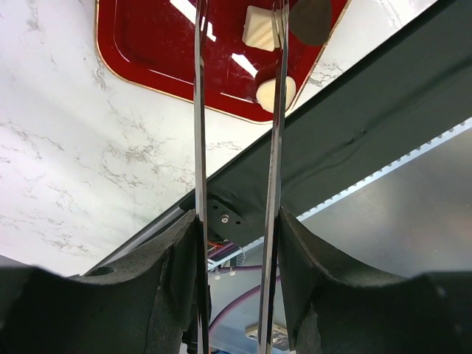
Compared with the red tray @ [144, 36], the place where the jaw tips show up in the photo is lower.
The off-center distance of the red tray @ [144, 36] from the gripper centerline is 76 millimeters left.
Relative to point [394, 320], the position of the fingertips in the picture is higher.
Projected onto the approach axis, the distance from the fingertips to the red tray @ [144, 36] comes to 157 millimeters.
